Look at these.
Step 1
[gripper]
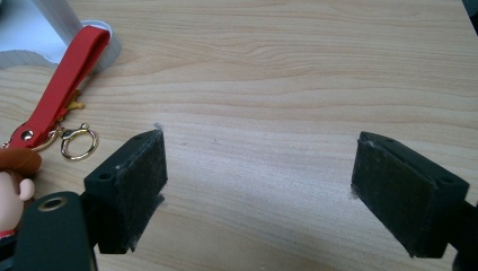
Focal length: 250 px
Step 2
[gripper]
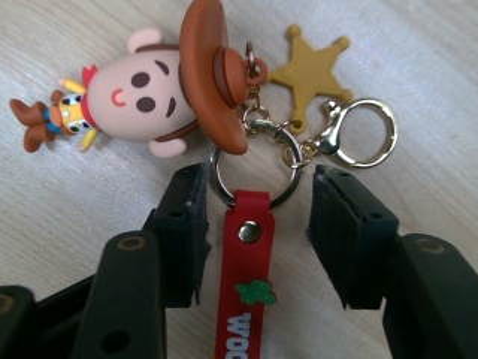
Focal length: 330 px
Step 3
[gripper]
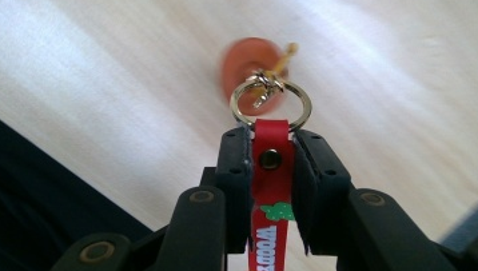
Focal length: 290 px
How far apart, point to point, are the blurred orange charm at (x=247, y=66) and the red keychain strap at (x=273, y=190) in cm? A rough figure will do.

14

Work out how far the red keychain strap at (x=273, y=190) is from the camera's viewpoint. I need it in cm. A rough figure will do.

11

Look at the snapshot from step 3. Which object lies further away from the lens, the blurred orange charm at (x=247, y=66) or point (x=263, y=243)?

blurred orange charm at (x=247, y=66)

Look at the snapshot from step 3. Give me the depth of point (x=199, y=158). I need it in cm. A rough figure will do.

25

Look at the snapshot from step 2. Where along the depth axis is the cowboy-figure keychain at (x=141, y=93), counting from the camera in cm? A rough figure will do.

9

